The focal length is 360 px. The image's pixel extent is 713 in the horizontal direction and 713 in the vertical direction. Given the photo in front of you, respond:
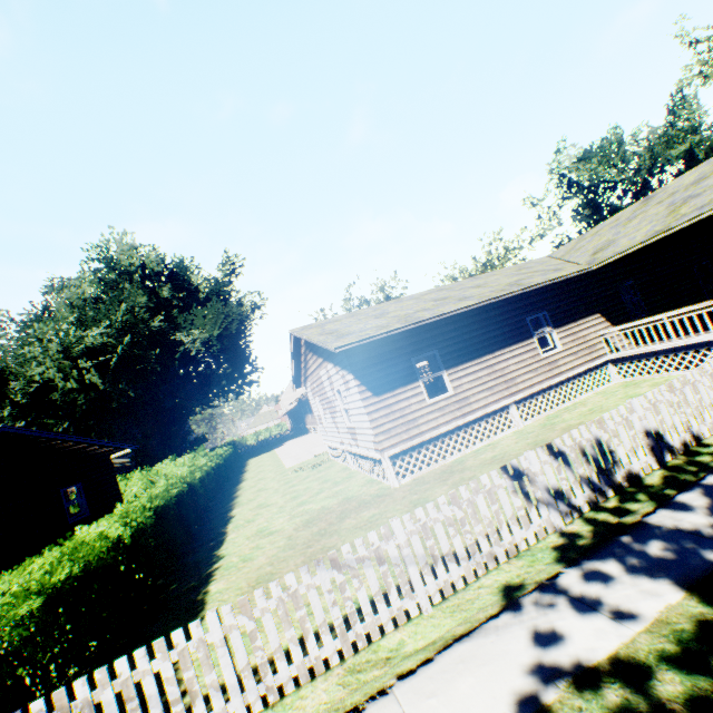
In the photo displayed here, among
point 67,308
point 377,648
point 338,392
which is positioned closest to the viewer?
point 377,648

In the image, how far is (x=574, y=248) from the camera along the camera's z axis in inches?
678

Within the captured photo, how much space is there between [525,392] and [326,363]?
7305 mm

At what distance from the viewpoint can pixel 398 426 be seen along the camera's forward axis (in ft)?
37.0

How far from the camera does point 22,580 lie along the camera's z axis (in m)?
5.80

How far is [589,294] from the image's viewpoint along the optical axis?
14398mm

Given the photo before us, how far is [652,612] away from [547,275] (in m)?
11.9

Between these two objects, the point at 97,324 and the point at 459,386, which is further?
the point at 97,324

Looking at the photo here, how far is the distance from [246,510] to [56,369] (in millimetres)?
25881

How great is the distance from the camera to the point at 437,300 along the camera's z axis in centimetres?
1403

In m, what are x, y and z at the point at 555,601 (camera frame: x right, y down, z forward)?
(2.31, 2.84, 4.14)

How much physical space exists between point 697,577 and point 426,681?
3.06m

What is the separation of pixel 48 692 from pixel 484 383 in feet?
39.1

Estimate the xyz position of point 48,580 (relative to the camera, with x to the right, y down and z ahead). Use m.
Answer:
(-4.51, 3.29, 5.22)

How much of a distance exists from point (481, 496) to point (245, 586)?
573cm

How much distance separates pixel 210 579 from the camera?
8906mm

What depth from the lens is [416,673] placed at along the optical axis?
3.85 metres

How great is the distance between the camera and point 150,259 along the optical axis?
38.1 m

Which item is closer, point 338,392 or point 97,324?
point 338,392

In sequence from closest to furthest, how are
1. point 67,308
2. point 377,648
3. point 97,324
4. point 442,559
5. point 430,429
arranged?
point 377,648 → point 442,559 → point 430,429 → point 97,324 → point 67,308

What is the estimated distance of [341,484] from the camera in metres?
13.8

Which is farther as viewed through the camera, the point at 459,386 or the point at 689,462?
the point at 459,386

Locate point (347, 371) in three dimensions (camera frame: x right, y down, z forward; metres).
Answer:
(-0.31, 0.49, 11.62)
